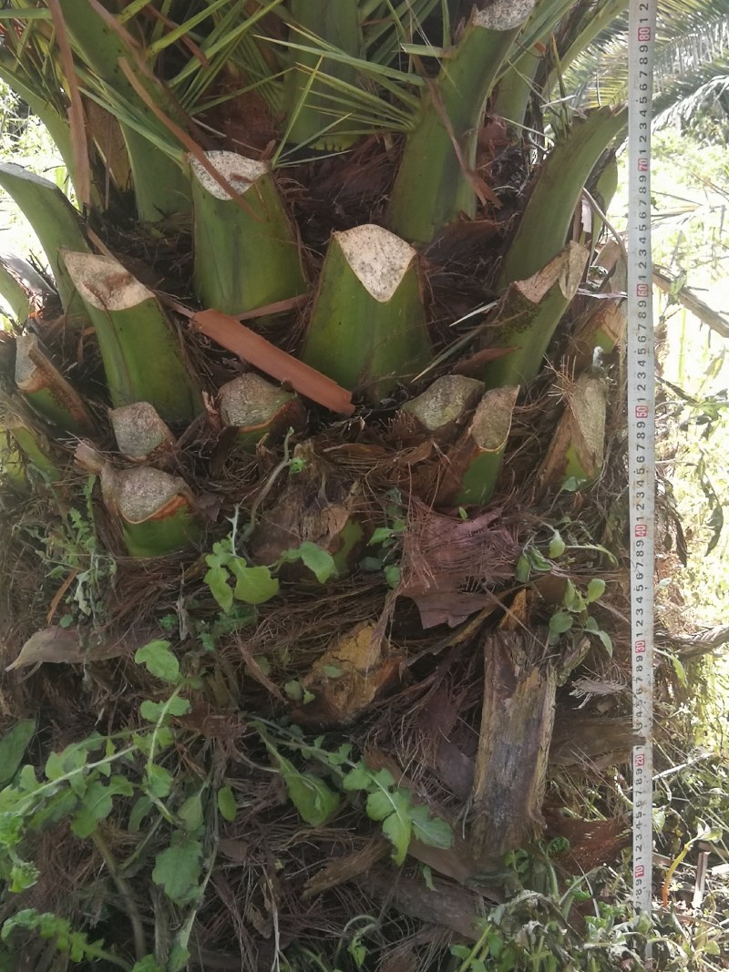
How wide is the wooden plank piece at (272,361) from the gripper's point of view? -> about 2.2 centimetres
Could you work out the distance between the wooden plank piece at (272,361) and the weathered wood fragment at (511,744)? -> about 36.1 centimetres
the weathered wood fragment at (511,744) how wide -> about 5.5 centimetres
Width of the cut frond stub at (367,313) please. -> about 8.6 centimetres
